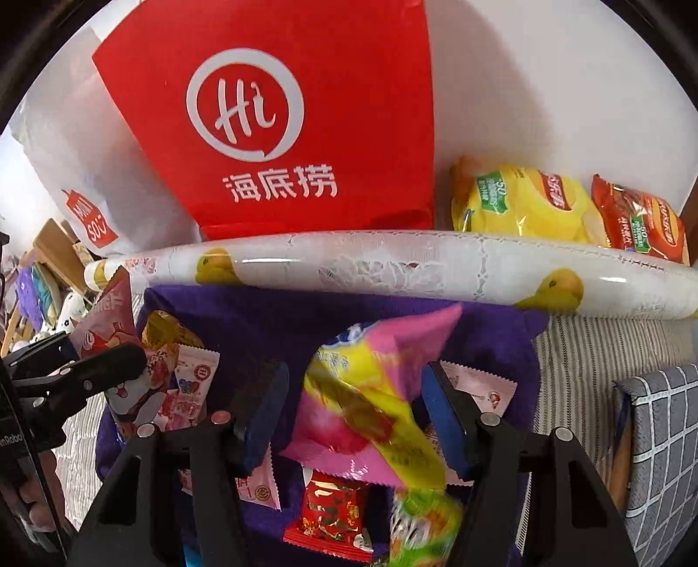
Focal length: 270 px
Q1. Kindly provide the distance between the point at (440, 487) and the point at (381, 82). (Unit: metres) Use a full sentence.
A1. The actual distance between the point at (440, 487) and the point at (381, 82) is close to 0.197 metres.

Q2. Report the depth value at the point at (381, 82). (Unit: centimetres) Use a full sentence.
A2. Measured from the camera, the point at (381, 82) is 10.5 centimetres away.

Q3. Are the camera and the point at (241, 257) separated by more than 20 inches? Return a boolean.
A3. false

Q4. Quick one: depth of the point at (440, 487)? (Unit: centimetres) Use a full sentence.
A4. The point at (440, 487) lies at roughly 9.4 centimetres from the camera.

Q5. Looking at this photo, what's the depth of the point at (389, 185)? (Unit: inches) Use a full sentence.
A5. The z-distance from the camera to the point at (389, 185) is 6.5 inches.

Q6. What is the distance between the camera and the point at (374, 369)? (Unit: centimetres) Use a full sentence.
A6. From where the picture was taken, the point at (374, 369) is about 11.7 centimetres away.

